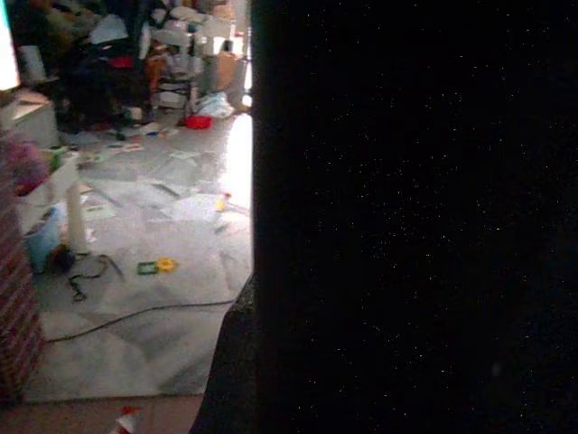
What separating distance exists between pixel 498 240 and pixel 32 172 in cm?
117.3

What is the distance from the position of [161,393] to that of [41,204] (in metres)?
0.60

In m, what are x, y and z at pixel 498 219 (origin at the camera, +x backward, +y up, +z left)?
(-0.053, -0.001, -0.030)

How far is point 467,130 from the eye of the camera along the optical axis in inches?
2.00

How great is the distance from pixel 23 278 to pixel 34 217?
0.19 metres

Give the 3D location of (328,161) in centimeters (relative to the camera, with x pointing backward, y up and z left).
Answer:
(-5.1, 0.7, -0.5)

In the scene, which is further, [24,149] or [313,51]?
[24,149]

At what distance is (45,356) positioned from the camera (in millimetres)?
990

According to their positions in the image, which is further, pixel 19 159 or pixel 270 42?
pixel 19 159

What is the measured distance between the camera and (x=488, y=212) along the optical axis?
5.3cm

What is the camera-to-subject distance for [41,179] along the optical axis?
1012 millimetres

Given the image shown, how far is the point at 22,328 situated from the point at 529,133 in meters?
1.09

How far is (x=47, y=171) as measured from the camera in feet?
3.43

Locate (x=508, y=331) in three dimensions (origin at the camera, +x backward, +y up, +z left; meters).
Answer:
(-0.056, -0.018, -0.033)

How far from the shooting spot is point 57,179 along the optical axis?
1.10 meters

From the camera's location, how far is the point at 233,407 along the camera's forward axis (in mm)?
62

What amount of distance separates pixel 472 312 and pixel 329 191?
0.03m

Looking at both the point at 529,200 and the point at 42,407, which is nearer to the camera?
the point at 529,200

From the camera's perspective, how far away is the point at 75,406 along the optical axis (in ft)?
2.91

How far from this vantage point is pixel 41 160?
3.329 ft

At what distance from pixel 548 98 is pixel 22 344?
43.47 inches
